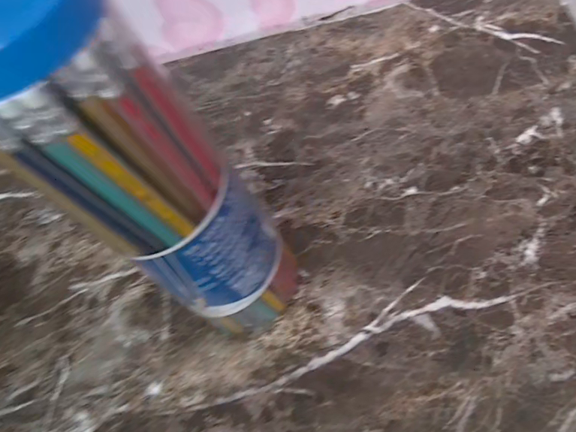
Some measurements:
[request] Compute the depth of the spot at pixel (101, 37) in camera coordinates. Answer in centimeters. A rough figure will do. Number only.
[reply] 20
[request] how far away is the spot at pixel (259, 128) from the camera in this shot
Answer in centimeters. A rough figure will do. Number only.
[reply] 44
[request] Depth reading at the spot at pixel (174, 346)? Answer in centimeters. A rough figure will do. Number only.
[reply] 36
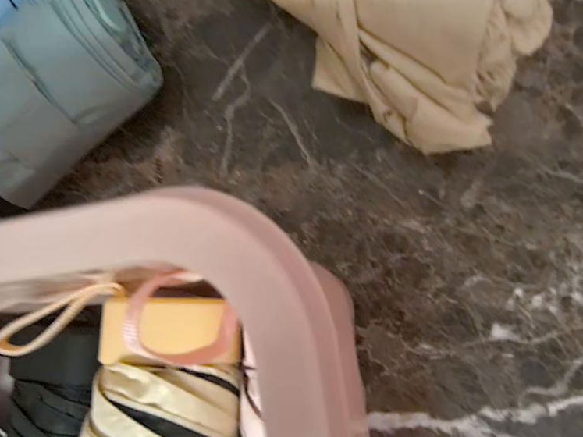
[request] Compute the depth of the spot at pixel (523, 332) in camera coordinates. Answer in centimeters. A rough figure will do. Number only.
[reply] 21
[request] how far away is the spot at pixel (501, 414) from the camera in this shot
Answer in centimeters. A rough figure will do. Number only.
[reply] 22
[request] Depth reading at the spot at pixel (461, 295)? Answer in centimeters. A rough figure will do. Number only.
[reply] 22
